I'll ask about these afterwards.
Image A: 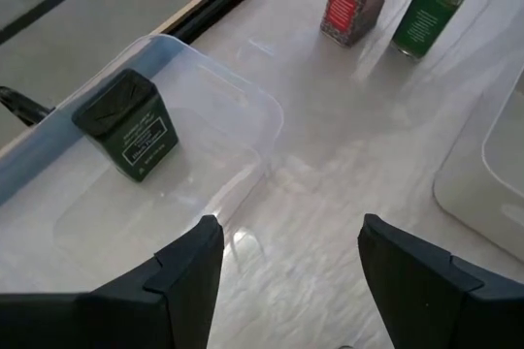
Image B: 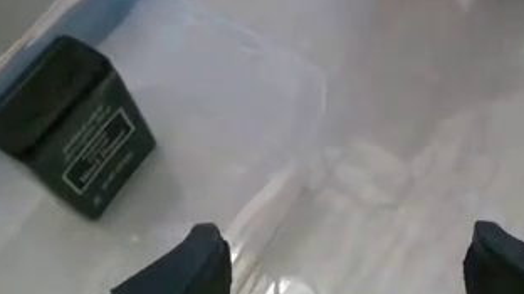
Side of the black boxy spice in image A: left.
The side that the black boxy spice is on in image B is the left.
